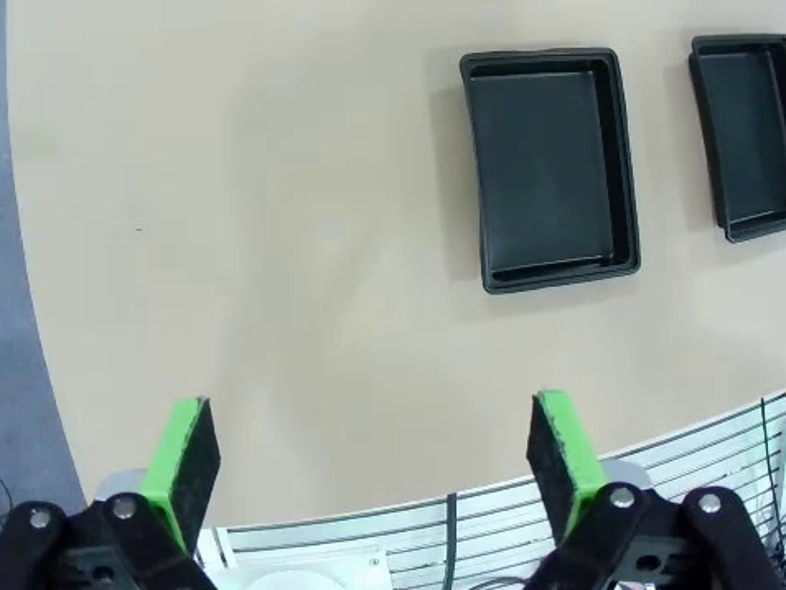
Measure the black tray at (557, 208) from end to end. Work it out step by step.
Real span ≈ 18.7 cm
Edge pixels: (539, 53), (563, 283)
Span in the image = √((563 - 539)² + (283 - 53)²) = 231 px
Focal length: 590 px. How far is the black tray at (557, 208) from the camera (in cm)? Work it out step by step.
Depth = focal length × real span / span in the image = 590 × 18.7 / 231 = 47.8 cm
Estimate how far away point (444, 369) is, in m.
0.49
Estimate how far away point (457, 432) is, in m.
0.49
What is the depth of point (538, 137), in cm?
48.4
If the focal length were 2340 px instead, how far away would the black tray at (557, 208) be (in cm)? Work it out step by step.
Depth = focal length × real span / span in the image = 2340 × 18.7 / 231 = 189.4 cm
